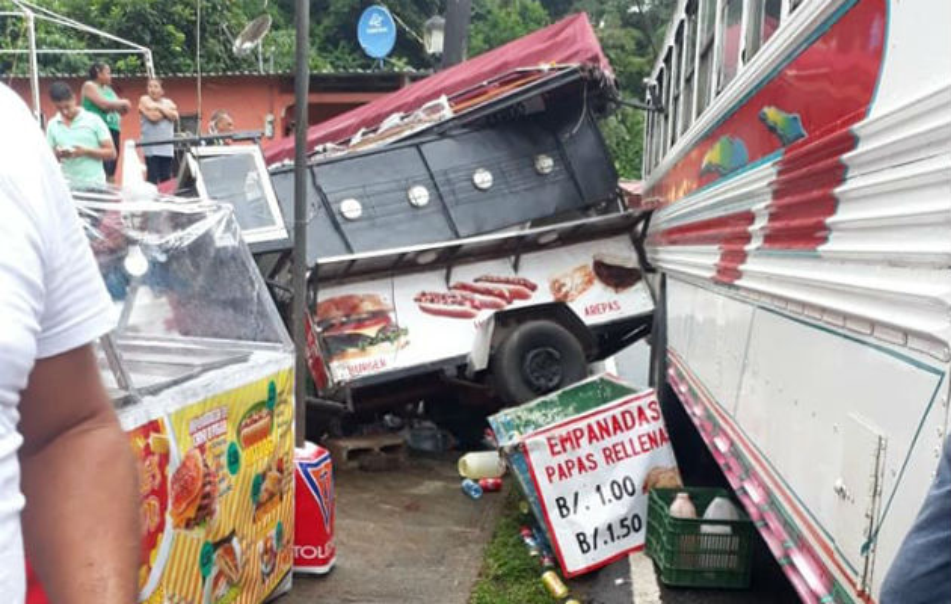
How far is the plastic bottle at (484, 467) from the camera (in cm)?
659.8
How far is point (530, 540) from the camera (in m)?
5.273
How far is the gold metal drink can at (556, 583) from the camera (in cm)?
468.4
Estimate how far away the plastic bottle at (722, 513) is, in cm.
469.9
